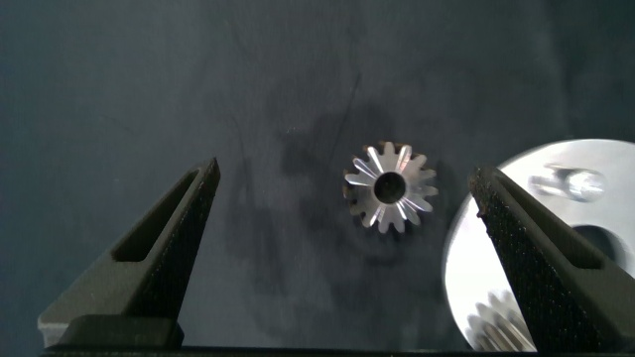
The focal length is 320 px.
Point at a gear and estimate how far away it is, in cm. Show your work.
Position in the image: (387, 191)
Opposite edges: (388, 142), (392, 223)
Span in the image = √((392 - 388)² + (223 - 142)²) = 81 px
Actual span ≈ 3.8 cm
Depth = focal length × actual span / span in the image = 320 × 3.8 / 81 = 15.0 cm
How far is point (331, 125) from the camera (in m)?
0.170
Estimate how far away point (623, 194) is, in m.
0.162
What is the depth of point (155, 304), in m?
0.074
